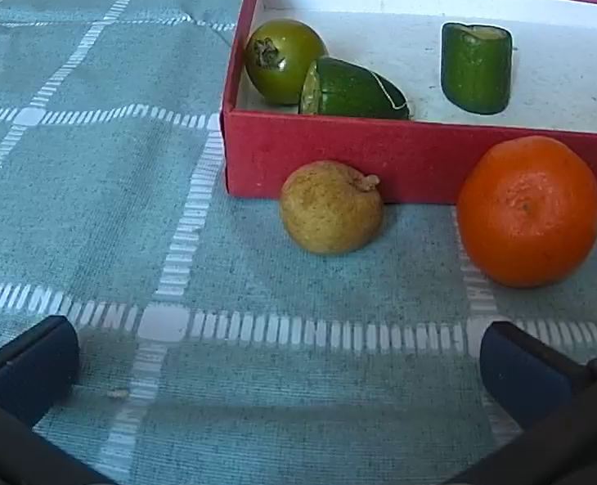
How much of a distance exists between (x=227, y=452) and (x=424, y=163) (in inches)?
4.19

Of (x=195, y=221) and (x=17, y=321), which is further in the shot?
(x=195, y=221)

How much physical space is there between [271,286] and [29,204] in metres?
0.09

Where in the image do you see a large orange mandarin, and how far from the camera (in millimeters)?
[528,210], 157 millimeters

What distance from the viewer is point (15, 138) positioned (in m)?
0.23

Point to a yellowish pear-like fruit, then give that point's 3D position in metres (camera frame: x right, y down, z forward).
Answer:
(332, 206), at (0.010, -0.010, 0.172)

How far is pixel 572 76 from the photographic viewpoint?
28.4cm

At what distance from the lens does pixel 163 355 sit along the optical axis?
15.5cm

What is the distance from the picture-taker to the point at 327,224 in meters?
0.17

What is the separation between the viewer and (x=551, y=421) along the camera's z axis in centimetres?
8.0

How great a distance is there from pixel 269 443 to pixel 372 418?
0.03 meters

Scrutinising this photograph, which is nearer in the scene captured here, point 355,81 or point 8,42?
point 355,81

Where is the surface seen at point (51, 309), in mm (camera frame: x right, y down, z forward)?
(-70, 20, 164)

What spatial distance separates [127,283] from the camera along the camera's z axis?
0.569 ft

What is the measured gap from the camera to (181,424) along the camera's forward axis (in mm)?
140

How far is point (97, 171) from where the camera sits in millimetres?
215

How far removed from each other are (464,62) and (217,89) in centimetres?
10.9

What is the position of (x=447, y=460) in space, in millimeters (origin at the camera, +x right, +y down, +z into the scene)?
(35, 51, 134)

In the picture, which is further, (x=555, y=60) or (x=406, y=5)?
(x=406, y=5)
